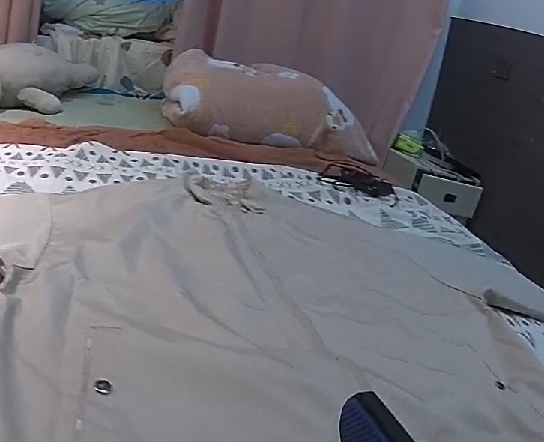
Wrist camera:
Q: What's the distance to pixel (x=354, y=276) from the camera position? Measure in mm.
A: 674
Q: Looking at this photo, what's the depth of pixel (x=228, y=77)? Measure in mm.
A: 1344
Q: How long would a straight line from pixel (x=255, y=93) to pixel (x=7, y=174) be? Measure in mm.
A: 801
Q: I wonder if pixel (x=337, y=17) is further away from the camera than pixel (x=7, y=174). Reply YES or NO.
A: YES
